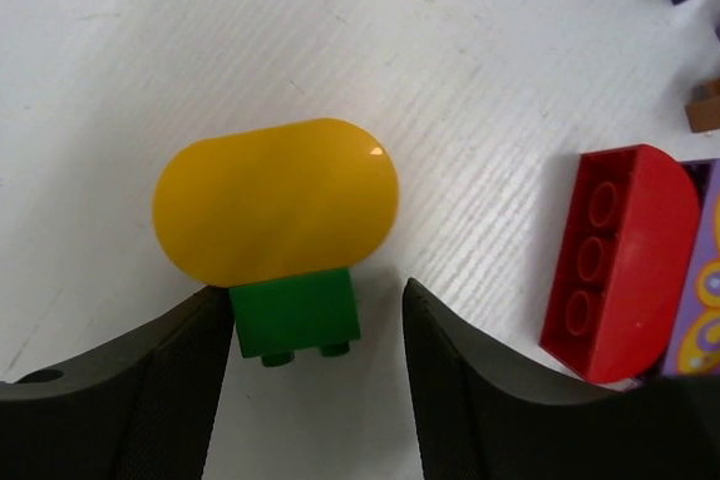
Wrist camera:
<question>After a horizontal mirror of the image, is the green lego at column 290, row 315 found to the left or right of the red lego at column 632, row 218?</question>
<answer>right</answer>
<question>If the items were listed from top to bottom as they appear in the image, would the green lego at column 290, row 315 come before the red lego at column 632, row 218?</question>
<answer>no</answer>
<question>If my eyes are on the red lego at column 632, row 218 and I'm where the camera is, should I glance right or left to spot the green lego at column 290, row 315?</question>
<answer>left</answer>
